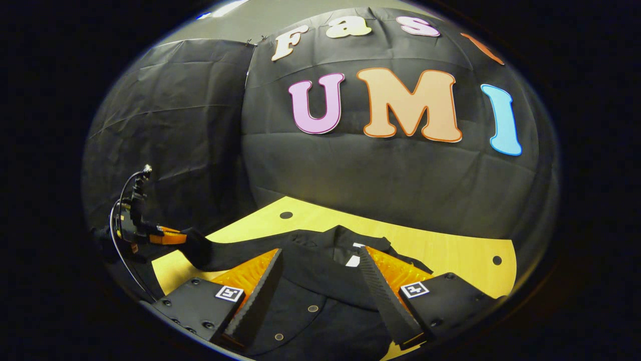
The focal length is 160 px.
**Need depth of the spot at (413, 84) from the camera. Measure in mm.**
366mm

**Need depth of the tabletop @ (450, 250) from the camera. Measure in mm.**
360mm

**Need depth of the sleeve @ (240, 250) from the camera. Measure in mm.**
435mm

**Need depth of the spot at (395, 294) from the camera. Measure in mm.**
69mm

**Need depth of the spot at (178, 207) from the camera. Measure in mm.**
697mm

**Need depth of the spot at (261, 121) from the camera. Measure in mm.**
838mm

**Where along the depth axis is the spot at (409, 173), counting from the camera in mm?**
508mm

